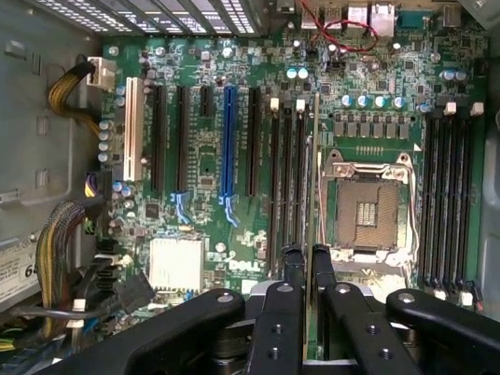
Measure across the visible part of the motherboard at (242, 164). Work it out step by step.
Real span ≈ 31.3 cm
Endpoints: (107, 172), (482, 150)
Span in pixels = √((482 − 107)² + (172 − 150)²) = 376 px
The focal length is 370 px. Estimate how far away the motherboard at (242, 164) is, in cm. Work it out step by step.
Depth = focal length × real span ÷ span in pixels = 370 × 31.3 ÷ 376 = 30.8 cm
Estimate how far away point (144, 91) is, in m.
0.303
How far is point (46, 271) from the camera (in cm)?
24.0
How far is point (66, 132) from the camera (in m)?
0.287
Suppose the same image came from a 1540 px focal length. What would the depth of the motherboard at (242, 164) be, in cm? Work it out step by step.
Depth = focal length × real span ÷ span in pixels = 1540 × 31.3 ÷ 376 = 128.2 cm
